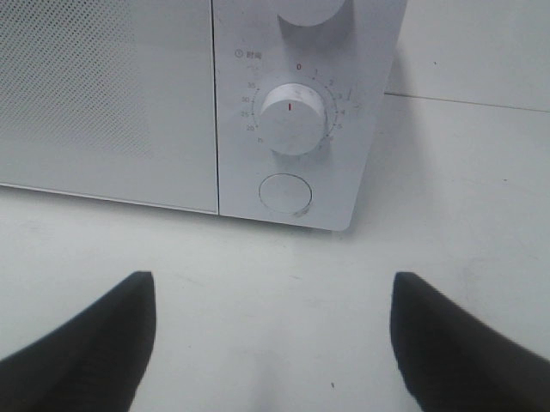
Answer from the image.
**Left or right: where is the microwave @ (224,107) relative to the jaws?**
left

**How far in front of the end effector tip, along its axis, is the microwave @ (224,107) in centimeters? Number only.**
15.2

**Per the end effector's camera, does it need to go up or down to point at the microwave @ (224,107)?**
up

